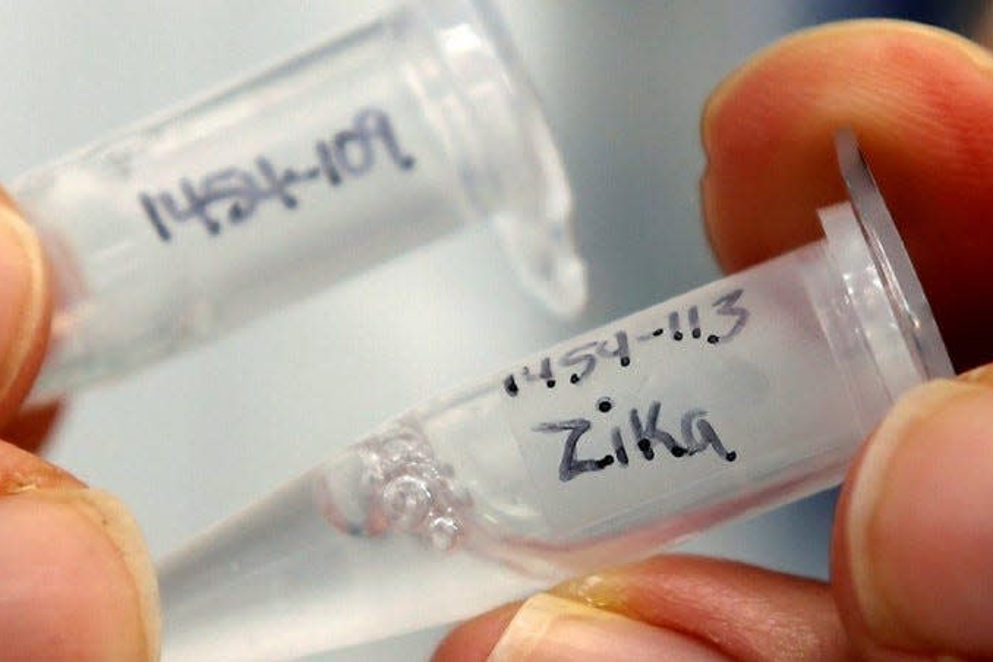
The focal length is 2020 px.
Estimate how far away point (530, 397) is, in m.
0.088
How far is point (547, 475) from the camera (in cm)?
8.7
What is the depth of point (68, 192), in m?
0.101
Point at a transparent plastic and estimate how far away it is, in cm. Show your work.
Pixel: (570, 457)
Edge pixels: (166, 639), (921, 293)
Size in pixels = √((921 − 166)² + (639 − 293)²) = 831 px
Actual size ≈ 3.6 cm
Distance from the camera = focal length × actual size / size in pixels = 2020 × 3.6 / 831 = 8.8 cm
